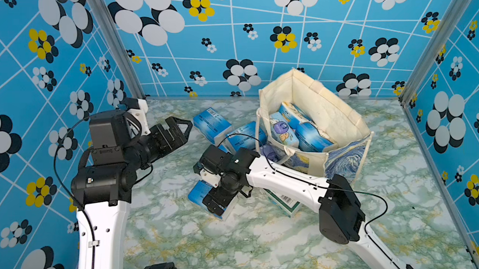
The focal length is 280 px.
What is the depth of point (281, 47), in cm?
108.6
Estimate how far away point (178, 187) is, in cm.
96.2
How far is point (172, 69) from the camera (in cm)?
115.4
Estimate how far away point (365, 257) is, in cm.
61.3
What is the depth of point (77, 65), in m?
0.843
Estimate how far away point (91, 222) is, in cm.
40.9
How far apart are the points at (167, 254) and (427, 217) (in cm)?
82.5
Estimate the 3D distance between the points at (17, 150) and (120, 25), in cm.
55.3
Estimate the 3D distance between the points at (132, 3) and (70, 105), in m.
0.394
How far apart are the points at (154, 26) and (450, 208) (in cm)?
122.3
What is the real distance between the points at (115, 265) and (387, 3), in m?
1.040
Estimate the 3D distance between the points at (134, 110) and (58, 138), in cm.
35.1
